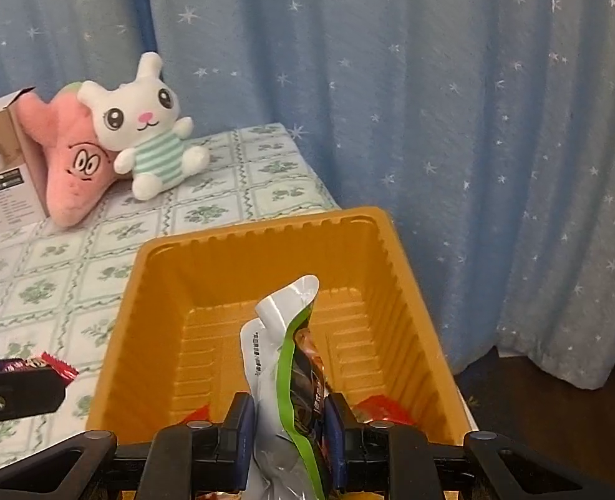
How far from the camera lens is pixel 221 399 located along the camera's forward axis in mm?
336

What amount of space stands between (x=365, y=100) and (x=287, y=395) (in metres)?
0.802

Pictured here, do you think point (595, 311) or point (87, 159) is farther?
point (595, 311)

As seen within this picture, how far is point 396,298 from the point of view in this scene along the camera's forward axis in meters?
0.328

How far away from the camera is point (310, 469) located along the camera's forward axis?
11.1 cm

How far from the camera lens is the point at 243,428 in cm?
10.4

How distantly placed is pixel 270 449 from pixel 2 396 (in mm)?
97

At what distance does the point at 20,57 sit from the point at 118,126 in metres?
0.451

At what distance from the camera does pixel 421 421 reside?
0.257 m

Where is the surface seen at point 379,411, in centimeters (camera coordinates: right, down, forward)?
(4.4, 9.6, 26.9)

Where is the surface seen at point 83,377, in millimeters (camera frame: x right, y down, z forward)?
(-196, 109, 366)

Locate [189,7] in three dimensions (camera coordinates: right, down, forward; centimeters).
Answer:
(-18.9, -40.7, 68.5)

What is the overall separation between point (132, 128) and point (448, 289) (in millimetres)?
756

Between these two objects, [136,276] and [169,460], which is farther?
[136,276]

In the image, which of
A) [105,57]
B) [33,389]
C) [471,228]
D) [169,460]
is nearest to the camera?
[169,460]

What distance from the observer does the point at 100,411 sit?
256 millimetres

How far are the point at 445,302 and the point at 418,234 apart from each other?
19.1 centimetres

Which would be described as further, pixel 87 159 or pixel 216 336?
pixel 87 159

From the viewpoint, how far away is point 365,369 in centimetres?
34.9

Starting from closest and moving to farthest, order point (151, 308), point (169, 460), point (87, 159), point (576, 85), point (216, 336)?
point (169, 460) → point (151, 308) → point (216, 336) → point (87, 159) → point (576, 85)

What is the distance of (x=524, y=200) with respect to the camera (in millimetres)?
973

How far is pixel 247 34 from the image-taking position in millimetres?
728

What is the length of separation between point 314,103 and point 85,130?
427 millimetres
